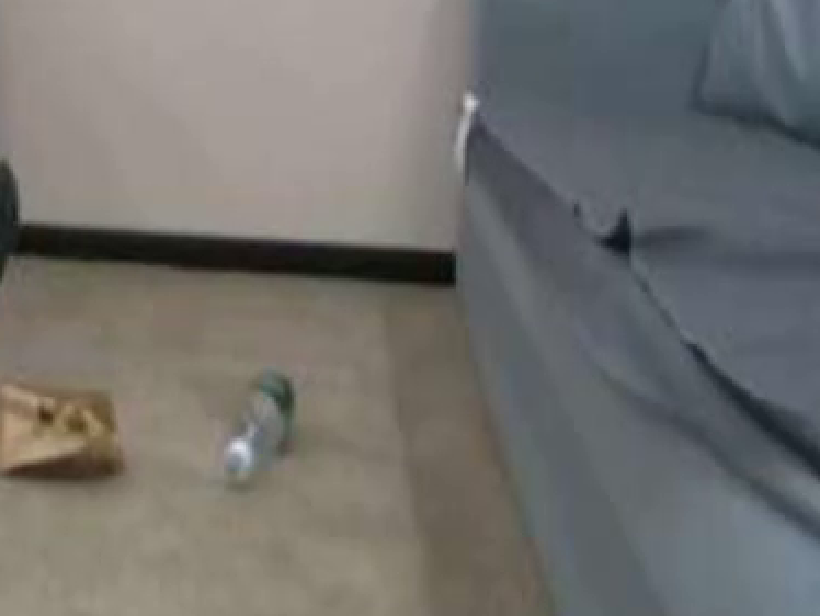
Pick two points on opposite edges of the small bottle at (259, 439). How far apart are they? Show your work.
Physical size ~ 14.3 cm
Endpoints: (238, 487), (286, 379)
Apparent size = sqrt((286 - 238)**2 + (487 - 379)**2) = 118 px
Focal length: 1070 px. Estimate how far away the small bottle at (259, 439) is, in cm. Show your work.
Distance = focal length * physical size / apparent size = 1070 * 14.3 / 118 = 129.7 cm
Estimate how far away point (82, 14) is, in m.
1.825
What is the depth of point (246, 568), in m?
1.084
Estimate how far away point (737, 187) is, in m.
1.061
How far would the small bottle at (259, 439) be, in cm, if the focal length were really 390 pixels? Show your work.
Distance = focal length * physical size / apparent size = 390 * 14.3 / 118 = 47.3 cm
